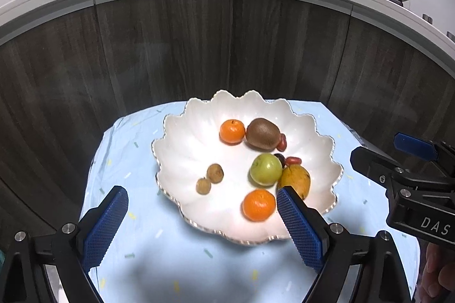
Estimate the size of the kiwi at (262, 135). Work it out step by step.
True span ≈ 5.0 cm
Edge pixels: (258, 148), (268, 120)
Span in pixels = √((268 − 258)² + (148 − 120)²) = 30 px
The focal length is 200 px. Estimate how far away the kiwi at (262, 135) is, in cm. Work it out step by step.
Depth = focal length × true span ÷ span in pixels = 200 × 5.0 ÷ 30 = 33.3 cm
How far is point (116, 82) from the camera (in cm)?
44.2
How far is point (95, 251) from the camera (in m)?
0.066
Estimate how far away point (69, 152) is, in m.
0.429
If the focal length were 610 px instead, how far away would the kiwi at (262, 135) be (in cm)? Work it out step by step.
Depth = focal length × true span ÷ span in pixels = 610 × 5.0 ÷ 30 = 101.7 cm
